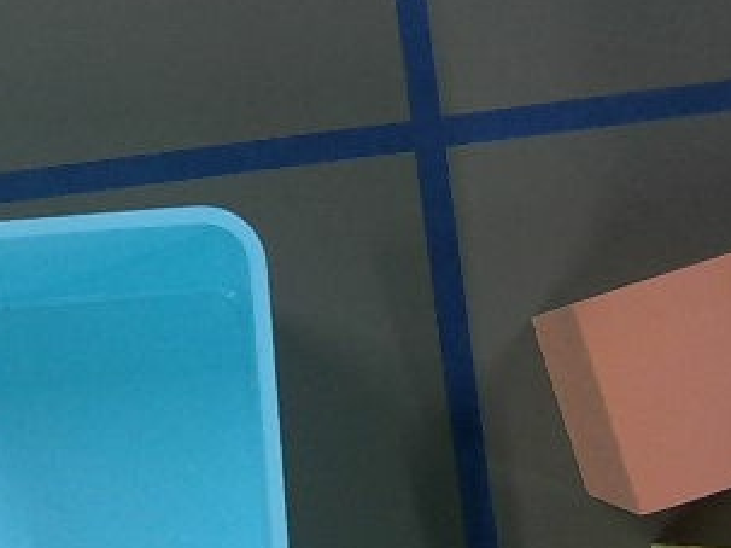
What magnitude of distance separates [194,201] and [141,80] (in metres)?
0.044

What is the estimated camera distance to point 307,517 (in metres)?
0.363

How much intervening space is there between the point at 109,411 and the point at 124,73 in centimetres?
11.2

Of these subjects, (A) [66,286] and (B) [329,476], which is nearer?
(A) [66,286]

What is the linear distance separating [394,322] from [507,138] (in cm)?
7.1

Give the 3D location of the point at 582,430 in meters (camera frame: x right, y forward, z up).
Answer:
(0.067, 0.349, -0.049)

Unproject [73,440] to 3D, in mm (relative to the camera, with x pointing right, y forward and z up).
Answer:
(-96, 359, -55)

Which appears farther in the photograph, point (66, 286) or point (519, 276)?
point (519, 276)

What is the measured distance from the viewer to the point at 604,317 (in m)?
0.318

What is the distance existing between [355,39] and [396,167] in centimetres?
4.5

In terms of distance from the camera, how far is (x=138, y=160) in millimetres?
371

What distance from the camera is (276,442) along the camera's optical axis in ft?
0.878

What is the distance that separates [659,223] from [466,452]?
9.8cm

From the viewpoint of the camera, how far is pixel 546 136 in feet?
1.241

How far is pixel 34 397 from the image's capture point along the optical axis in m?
0.360

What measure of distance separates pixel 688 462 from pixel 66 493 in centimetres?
19.3

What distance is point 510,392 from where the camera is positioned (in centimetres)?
37.0

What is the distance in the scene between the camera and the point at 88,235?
26.9 centimetres

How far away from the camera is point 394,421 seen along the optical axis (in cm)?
36.7

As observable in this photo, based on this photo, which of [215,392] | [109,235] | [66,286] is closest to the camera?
[109,235]

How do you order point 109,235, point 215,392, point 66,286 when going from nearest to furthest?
1. point 109,235
2. point 66,286
3. point 215,392

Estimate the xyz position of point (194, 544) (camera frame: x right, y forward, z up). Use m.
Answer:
(-0.056, 0.359, -0.088)
